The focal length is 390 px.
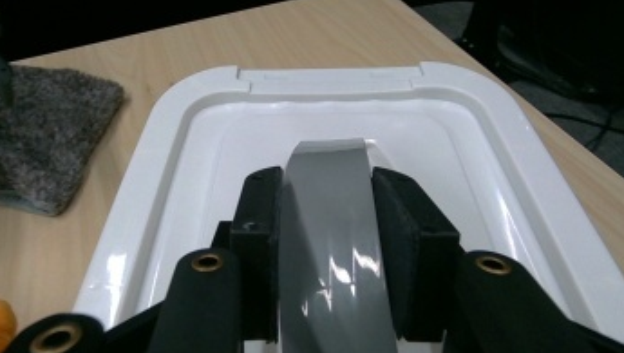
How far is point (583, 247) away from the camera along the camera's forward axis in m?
0.121

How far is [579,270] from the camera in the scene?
4.38 inches

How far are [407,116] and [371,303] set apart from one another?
5.22 inches

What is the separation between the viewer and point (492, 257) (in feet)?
0.228

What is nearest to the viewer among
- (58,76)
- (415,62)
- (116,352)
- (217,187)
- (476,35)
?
(116,352)

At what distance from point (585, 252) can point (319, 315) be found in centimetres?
8.9

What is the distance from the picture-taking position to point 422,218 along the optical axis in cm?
7.5

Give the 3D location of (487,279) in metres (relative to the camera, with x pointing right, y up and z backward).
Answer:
(0.028, -0.016, -0.064)

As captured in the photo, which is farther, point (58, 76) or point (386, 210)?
point (58, 76)

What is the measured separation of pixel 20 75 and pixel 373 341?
16.30 inches

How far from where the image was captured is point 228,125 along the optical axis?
18.3 centimetres

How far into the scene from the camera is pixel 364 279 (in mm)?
79

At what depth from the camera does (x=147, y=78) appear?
1.341ft

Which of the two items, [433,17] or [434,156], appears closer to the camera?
[434,156]

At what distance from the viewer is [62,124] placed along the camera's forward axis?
0.326 m

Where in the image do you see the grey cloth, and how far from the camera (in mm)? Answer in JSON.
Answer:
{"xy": [13, 134], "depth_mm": 311}

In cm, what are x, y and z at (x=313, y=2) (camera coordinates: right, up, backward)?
(0.2, 23.0, -51.8)
